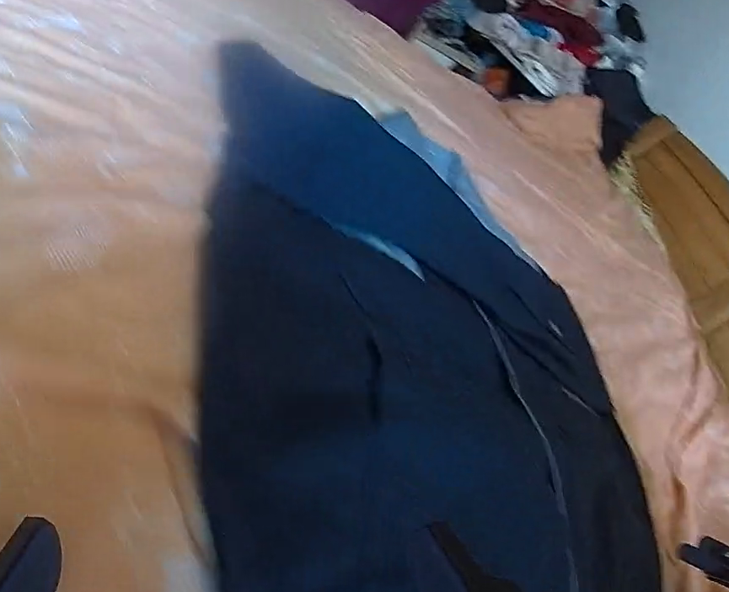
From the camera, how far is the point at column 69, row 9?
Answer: around 32.0 centimetres
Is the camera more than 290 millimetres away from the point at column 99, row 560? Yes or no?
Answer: no
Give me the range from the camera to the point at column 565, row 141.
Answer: around 158.4 centimetres
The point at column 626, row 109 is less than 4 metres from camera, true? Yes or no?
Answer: yes
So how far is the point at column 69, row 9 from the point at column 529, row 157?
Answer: around 114.7 centimetres
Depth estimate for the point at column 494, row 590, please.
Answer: around 8.1 centimetres
